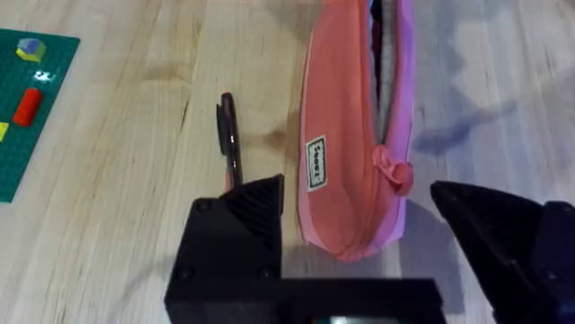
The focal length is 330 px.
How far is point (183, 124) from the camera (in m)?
0.284
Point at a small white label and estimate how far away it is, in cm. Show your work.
Pixel: (316, 145)
Endpoints: (315, 139), (317, 188)
Span in the image = √((317 − 315)² + (188 − 139)²) = 49 px
True span ≈ 3.6 cm
Distance from the camera = focal length × true span / span in the image = 330 × 3.6 / 49 = 24.2 cm
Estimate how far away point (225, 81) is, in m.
0.300
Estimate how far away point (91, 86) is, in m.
0.295
